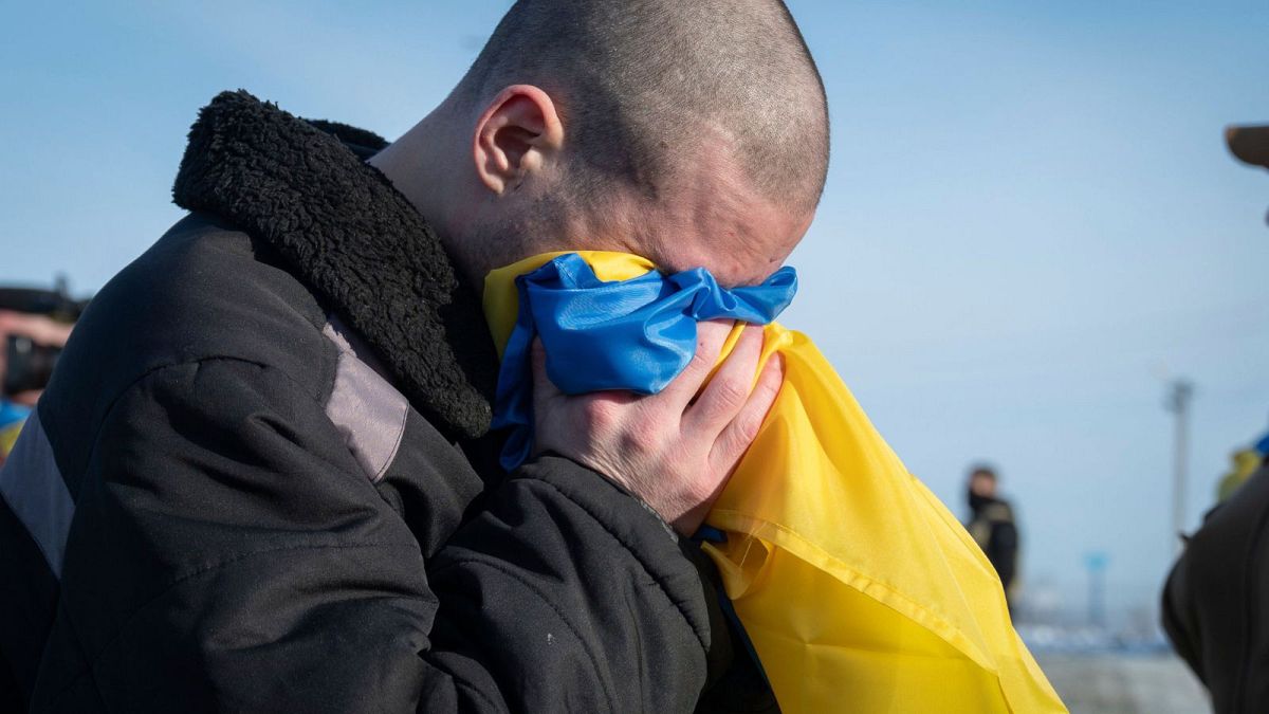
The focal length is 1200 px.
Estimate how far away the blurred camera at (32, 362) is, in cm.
520.3
